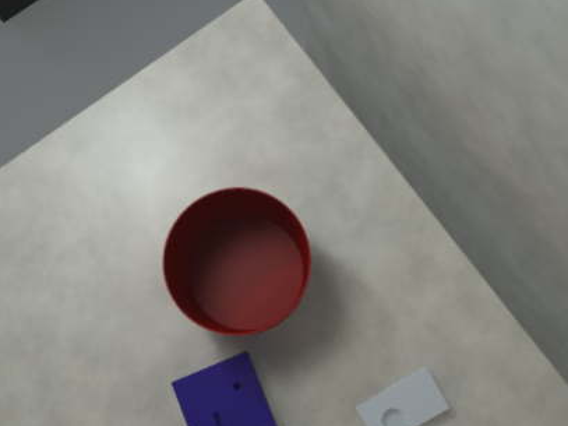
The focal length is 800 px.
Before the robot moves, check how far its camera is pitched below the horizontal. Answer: Approx. 80 degrees.
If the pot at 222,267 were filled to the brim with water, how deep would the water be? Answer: Approx. 15.9 cm.
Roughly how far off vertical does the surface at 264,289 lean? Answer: Approx. 90 degrees.
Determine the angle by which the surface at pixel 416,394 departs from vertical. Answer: Approx. 90 degrees.
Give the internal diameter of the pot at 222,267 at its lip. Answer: Approx. 18.2 cm.
